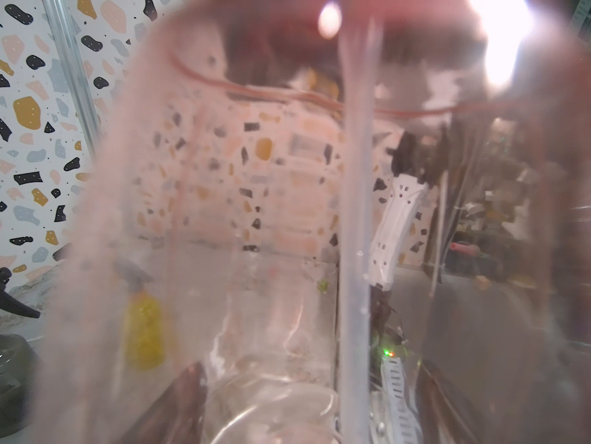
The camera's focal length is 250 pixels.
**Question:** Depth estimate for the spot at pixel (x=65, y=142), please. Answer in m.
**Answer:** I'd say 0.701 m.

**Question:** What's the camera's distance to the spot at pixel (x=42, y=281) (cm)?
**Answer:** About 62.6 cm.

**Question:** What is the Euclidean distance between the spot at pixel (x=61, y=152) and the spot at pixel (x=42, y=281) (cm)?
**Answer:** 30.5 cm or so.

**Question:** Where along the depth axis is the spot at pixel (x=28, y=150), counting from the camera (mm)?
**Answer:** The spot at pixel (x=28, y=150) sits about 629 mm away.

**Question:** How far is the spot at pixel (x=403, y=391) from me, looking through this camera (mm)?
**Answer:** Roughly 87 mm from the viewpoint.

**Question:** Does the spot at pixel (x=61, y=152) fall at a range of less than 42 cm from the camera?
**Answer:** Nope

